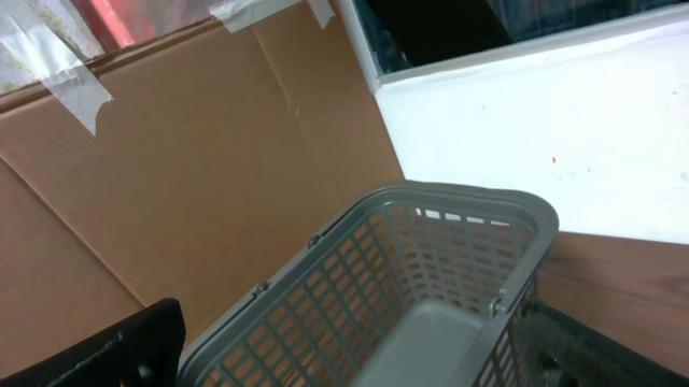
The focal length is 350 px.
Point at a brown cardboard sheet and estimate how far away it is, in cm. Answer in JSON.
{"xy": [240, 145], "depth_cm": 57.2}
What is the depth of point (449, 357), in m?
0.544
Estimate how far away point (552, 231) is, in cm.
34.7
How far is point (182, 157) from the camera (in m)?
0.509
